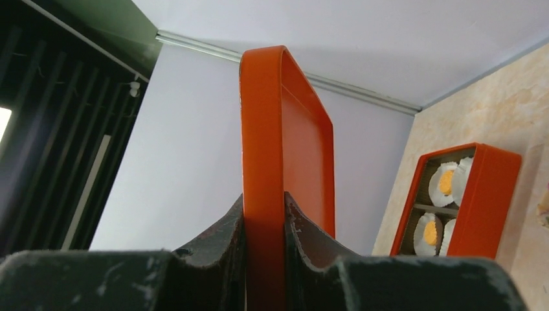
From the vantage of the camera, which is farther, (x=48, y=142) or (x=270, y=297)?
(x=48, y=142)

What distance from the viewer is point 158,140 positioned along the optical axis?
3.249ft

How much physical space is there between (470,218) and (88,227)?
3.038 metres

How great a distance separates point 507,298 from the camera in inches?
1.22

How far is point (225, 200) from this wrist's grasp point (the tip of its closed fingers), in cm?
83.6

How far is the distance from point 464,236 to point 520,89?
263 millimetres

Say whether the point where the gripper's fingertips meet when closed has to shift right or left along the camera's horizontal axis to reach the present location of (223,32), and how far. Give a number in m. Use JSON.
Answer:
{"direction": "left", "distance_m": 0.151}

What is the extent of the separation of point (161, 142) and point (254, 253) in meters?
0.969

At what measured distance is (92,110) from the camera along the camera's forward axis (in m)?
2.195

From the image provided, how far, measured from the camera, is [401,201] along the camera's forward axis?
77.2 cm

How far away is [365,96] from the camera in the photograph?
928mm

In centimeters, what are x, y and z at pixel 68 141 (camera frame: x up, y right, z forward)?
(11.5, -151.4, 203.1)

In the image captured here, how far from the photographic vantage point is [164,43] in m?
1.006

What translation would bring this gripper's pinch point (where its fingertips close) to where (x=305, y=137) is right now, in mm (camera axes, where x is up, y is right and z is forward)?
(36, 28, 76)

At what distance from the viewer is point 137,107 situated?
2621 mm

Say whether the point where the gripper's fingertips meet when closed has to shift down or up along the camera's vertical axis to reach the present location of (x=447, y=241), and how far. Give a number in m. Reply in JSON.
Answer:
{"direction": "down", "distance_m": 0.121}

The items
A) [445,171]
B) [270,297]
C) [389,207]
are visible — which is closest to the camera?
[270,297]

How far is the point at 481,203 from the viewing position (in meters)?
0.388

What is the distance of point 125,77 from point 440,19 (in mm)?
2408

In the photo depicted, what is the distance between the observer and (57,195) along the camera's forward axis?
2189 millimetres

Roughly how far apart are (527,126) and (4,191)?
245.8cm

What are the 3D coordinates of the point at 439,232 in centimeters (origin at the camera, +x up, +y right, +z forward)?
(-13.5, 29.9, 50.2)

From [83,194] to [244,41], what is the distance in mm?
2302

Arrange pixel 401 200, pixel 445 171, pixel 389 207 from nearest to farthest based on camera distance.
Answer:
pixel 445 171 → pixel 401 200 → pixel 389 207

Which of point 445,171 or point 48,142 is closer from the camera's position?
point 445,171

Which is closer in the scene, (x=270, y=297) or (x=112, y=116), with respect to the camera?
(x=270, y=297)

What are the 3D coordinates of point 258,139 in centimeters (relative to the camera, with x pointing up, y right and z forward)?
(0.7, -0.6, 10.9)
